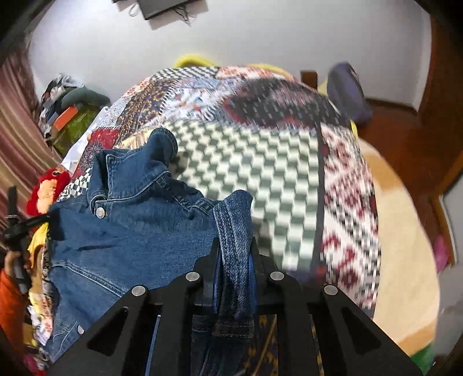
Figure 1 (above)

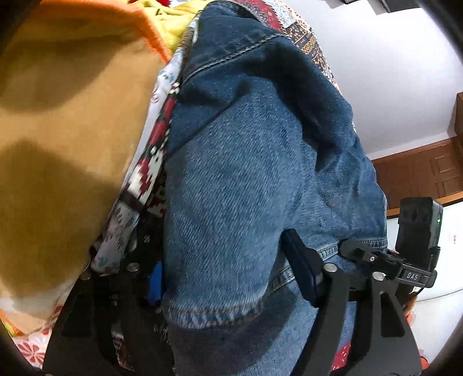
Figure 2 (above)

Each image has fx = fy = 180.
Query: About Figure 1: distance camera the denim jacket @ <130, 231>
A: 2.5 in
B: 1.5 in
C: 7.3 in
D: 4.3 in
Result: C
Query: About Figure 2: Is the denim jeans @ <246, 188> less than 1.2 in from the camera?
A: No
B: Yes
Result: A
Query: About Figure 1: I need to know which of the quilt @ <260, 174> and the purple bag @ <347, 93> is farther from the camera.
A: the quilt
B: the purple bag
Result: B
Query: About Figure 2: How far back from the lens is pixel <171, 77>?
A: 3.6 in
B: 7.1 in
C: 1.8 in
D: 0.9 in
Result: A
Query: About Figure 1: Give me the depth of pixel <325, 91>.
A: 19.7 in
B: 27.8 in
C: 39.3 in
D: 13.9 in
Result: C
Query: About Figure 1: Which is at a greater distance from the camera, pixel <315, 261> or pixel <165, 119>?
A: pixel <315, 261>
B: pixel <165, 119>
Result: B
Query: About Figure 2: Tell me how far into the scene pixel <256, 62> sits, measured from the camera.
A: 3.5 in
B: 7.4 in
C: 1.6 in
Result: A
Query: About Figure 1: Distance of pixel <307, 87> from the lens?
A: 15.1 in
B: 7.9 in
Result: A
